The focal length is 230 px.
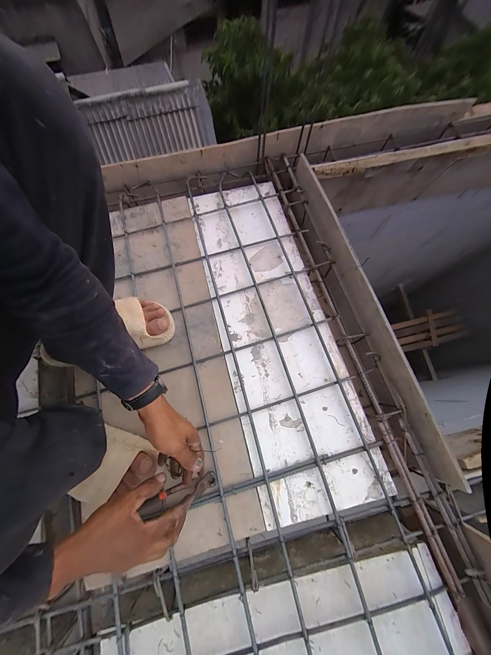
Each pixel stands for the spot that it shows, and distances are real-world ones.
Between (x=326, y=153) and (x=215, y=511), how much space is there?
1.007 metres

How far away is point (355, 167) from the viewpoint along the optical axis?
0.672 m

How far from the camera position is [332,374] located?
524 mm

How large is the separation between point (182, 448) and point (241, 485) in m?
0.186

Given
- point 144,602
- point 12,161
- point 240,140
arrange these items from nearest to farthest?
point 12,161, point 144,602, point 240,140

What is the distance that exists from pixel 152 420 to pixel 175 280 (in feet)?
1.220

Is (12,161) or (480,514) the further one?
(480,514)

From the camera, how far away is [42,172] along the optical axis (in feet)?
0.783

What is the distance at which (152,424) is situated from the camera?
34.4 centimetres

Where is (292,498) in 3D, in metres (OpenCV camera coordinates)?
(0.096, 0.346, 0.456)

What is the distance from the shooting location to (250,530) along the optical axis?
0.442 meters

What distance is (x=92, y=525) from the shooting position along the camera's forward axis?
11.69 inches

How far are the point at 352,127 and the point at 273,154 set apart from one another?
241 millimetres

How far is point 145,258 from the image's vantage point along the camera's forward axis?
62.4cm

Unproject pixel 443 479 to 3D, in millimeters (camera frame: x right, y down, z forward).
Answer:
(387, 297, 442)

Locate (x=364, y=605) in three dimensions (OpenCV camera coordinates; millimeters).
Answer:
(212, 495, 402)

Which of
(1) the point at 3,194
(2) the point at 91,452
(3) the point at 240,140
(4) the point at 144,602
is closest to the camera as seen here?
(1) the point at 3,194

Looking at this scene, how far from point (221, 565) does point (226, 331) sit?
0.529m

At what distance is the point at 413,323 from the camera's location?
6.530ft

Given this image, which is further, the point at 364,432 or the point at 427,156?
the point at 427,156

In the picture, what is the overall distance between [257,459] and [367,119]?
0.968 meters

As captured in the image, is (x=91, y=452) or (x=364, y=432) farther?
(x=364, y=432)

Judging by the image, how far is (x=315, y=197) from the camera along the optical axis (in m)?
0.626
